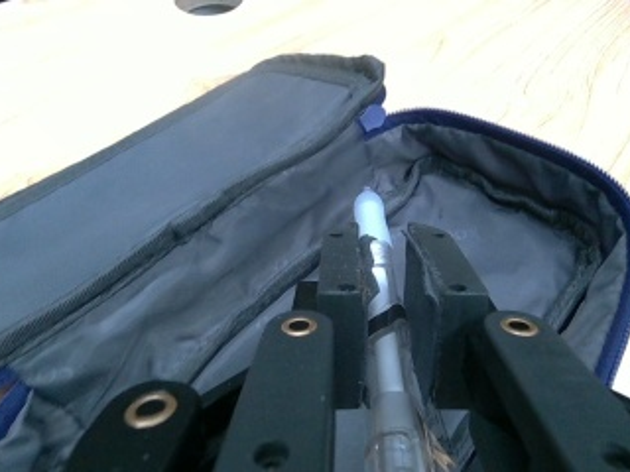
point-to-point distance the open pocket at (503,244)–pixel (585,246) (cm): 3
d(pixel (191,54), pixel (128,48)) (cm): 4
pixel (455,353)–pixel (6,209) distance (cm): 20
